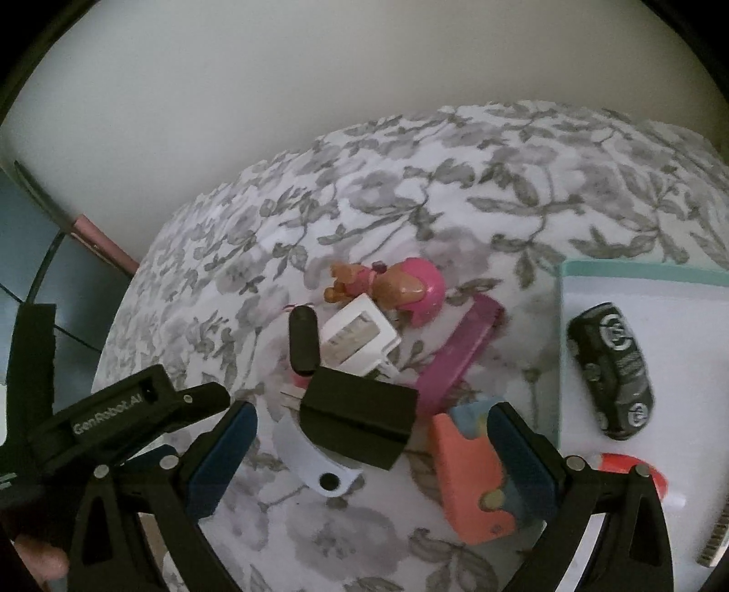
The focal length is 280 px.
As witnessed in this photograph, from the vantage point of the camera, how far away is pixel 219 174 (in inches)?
20.35

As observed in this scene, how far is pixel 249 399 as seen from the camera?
0.657 ft

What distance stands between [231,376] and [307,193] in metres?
0.220

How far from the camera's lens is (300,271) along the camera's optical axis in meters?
0.241

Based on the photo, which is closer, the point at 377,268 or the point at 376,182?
the point at 377,268

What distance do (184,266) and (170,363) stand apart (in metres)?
0.188

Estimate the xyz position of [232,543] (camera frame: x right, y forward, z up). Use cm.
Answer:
(-10.6, 14.6, -17.2)

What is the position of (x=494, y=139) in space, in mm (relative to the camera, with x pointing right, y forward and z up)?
(129, 225, 188)

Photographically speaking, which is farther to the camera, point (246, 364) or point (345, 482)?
point (246, 364)

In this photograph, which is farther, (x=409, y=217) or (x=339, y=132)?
(x=339, y=132)

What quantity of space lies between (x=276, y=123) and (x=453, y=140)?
337mm

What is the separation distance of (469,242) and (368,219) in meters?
0.093

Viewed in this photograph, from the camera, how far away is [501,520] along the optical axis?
91 millimetres

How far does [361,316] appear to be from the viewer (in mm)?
159

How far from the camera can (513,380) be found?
0.135 meters

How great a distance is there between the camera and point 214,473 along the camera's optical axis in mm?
68

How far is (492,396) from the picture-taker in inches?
5.36
